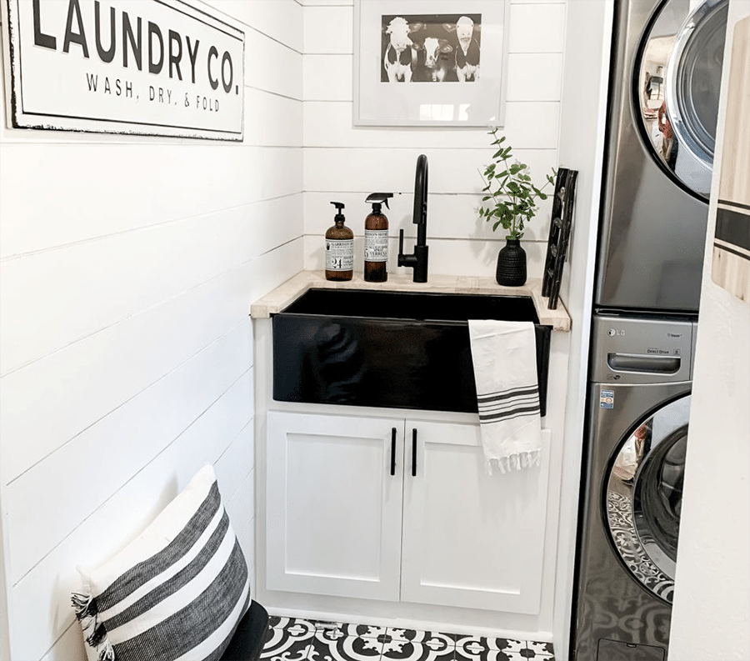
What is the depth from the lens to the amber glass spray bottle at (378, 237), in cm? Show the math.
Opposite edges: (380, 192), (373, 281)
True size parallel to the image plane: about 29.3 cm
Size in the image = sqrt((380 - 373)^2 + (281 - 192)^2) = 89 px
Focal length: about 830 px
Distance = focal length * true size / size in the image = 830 * 29.3 / 89 = 273.2 cm
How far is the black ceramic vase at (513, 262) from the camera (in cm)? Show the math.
Opposite edges: (510, 239), (510, 286)
True size parallel to the image plane: about 15.4 cm
Size in the image = 286 - 239 = 47 px
Distance = focal length * true size / size in the image = 830 * 15.4 / 47 = 272.0 cm
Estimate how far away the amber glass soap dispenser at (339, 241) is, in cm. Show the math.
Opposite edges: (339, 202), (339, 280)
True size parallel to the image plane: about 25.9 cm
Size in the image = 280 - 202 = 78 px
Distance = focal length * true size / size in the image = 830 * 25.9 / 78 = 275.6 cm
